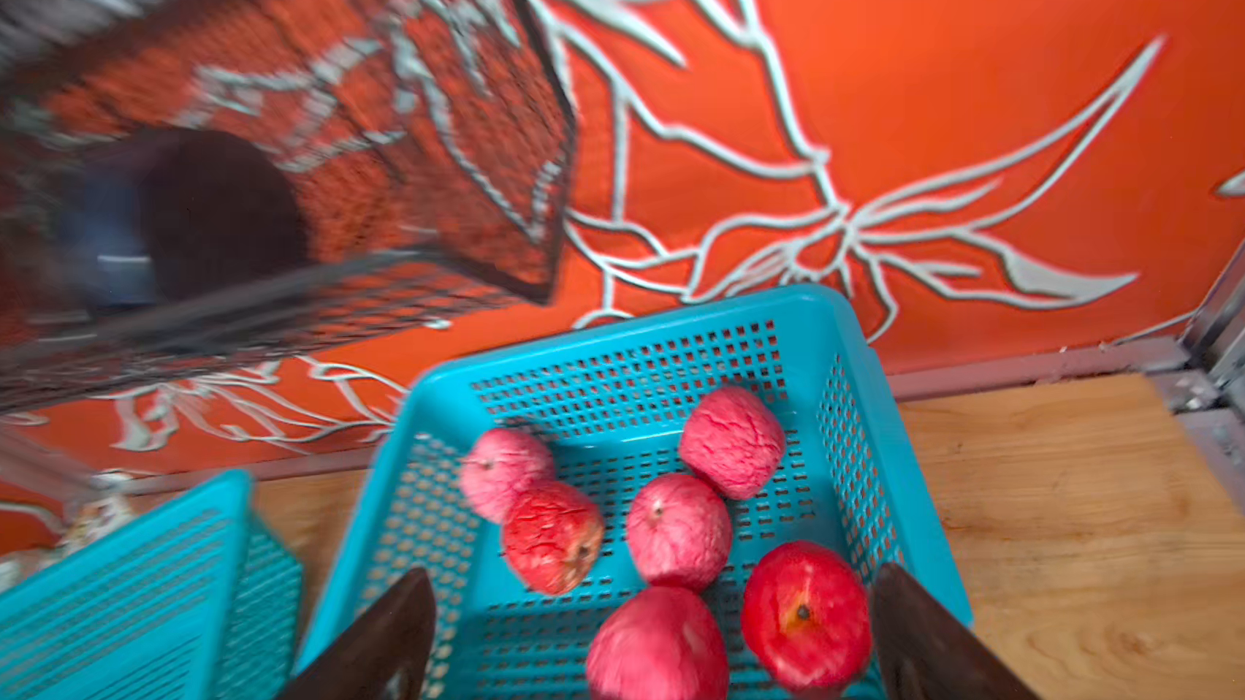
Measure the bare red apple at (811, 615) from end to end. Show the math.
Actual size ≈ 6.6 cm
Edge pixels: (765, 668), (852, 570)
Size in the image = sqrt((852 - 765)^2 + (668 - 570)^2) = 131 px
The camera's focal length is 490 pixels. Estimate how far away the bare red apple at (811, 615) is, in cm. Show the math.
Distance = focal length * actual size / size in the image = 490 * 6.6 / 131 = 24.7 cm
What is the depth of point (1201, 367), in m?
0.359
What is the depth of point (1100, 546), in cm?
29.4
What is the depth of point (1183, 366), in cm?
36.4
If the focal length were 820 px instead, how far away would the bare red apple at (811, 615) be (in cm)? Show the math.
Distance = focal length * actual size / size in the image = 820 * 6.6 / 131 = 41.3 cm
